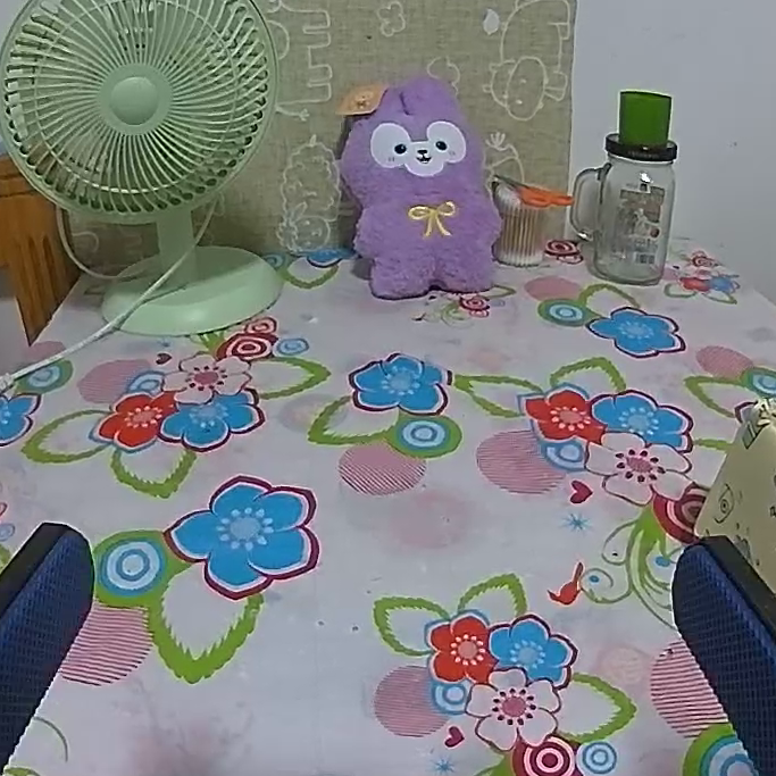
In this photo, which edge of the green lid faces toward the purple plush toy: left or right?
left
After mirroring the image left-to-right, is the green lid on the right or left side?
left
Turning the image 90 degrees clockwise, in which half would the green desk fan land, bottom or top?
top
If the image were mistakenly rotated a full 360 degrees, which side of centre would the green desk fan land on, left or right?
left
